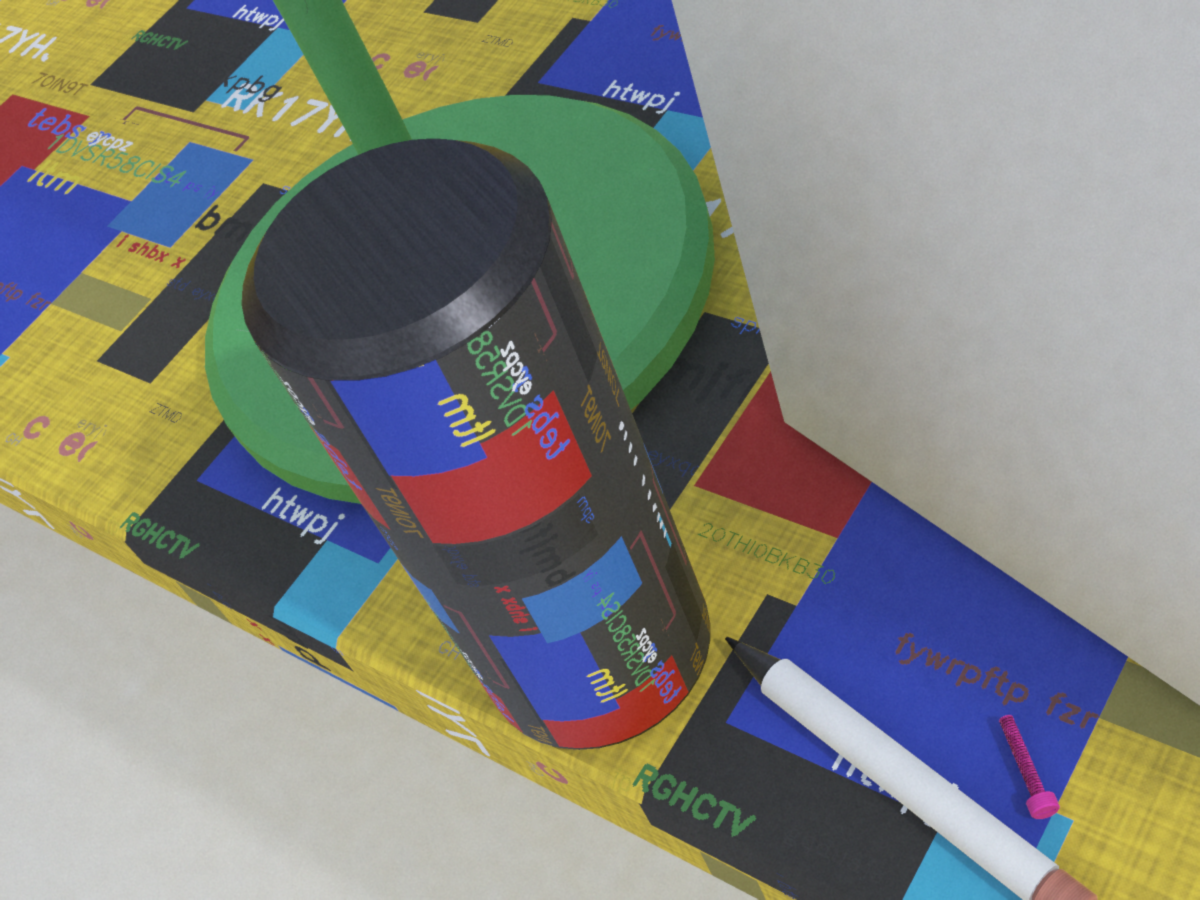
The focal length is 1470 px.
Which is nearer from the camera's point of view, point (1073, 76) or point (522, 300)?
point (1073, 76)

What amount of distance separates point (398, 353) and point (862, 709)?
0.466ft

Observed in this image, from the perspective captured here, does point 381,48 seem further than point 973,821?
Yes

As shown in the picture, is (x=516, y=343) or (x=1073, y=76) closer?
(x=1073, y=76)

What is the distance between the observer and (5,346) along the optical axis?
1.525 ft

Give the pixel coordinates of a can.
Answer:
(484,431)

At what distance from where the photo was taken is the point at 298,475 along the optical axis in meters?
0.379

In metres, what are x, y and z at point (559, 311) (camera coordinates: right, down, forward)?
(-0.007, -0.022, 0.237)

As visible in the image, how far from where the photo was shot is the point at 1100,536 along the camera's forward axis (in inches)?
10.84

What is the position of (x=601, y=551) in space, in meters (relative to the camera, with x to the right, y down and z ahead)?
(0.000, 0.019, 0.271)

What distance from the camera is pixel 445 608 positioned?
283mm

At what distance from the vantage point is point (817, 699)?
305 mm

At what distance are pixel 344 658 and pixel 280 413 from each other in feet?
0.226

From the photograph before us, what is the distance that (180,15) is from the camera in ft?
1.843

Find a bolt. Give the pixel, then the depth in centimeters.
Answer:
[1038, 798], 28.4 centimeters

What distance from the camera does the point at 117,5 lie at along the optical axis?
0.579 meters

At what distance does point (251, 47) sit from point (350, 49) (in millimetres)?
206

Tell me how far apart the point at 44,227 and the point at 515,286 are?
1.079 feet

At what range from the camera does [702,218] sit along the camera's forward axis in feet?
1.298
